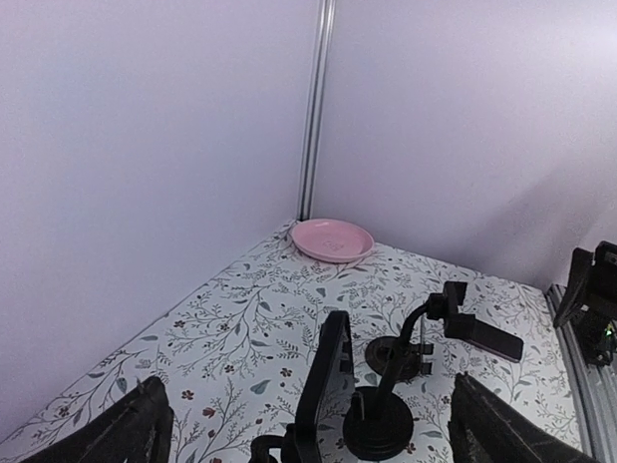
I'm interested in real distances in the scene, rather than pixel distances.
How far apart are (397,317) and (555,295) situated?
19.18 inches

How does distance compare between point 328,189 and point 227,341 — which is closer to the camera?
point 227,341

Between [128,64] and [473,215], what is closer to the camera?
[128,64]

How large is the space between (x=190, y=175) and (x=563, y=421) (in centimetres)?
71.3

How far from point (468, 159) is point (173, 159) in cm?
64.5

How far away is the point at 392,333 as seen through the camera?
55.2 centimetres

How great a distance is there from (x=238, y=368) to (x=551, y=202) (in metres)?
0.774

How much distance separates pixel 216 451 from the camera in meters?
0.327

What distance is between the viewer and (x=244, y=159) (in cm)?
64.5

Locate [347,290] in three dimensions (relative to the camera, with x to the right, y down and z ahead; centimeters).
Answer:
(7.6, 11.6, 65.8)

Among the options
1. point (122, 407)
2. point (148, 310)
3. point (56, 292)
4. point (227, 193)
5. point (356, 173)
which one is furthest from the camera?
point (356, 173)

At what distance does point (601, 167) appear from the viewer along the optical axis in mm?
593

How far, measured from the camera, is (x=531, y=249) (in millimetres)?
739

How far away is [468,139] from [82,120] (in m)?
0.761

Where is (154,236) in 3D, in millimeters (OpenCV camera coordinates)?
(-231, 9, 473)

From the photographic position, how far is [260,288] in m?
0.636

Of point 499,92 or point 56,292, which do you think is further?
point 499,92

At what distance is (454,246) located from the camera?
2.715 ft

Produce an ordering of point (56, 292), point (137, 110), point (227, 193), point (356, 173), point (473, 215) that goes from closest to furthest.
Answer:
1. point (56, 292)
2. point (137, 110)
3. point (227, 193)
4. point (473, 215)
5. point (356, 173)

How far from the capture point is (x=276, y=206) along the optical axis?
828 millimetres

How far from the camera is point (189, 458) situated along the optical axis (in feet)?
1.024

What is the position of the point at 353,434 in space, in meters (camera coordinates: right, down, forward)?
(0.054, 0.243, 0.356)

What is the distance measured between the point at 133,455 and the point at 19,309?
0.343 metres
